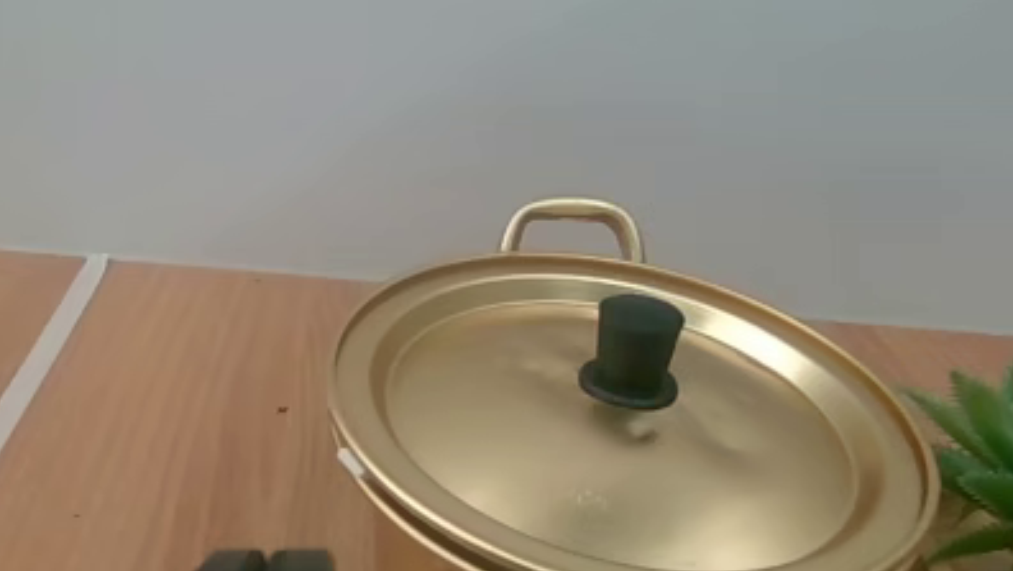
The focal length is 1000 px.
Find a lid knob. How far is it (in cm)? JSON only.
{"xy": [638, 329], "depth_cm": 26.8}
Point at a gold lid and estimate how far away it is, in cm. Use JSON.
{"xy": [786, 474], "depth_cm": 27.0}
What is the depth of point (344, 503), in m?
0.35
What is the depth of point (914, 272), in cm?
48.0
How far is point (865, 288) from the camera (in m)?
0.48
